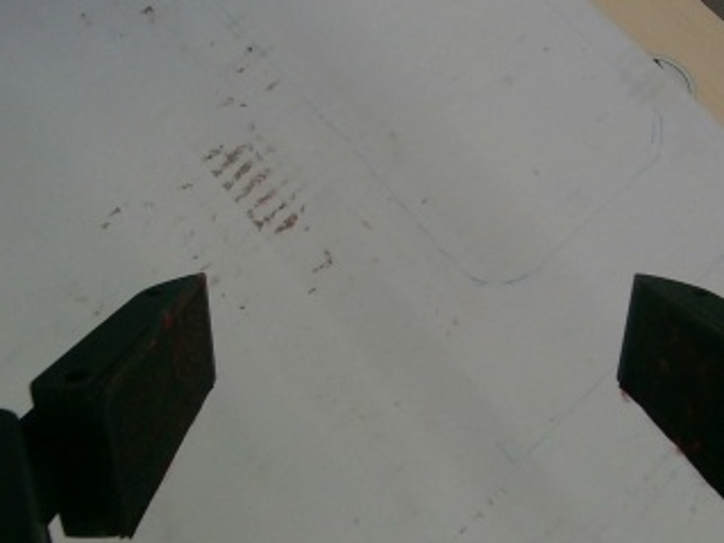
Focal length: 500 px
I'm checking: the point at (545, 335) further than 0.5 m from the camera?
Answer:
no
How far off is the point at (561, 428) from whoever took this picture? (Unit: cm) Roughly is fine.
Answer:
30
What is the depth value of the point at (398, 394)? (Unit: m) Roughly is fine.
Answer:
0.30
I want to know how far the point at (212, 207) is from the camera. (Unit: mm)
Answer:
327
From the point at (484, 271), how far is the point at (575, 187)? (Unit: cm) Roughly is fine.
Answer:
9
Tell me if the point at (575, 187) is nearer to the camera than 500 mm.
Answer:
yes
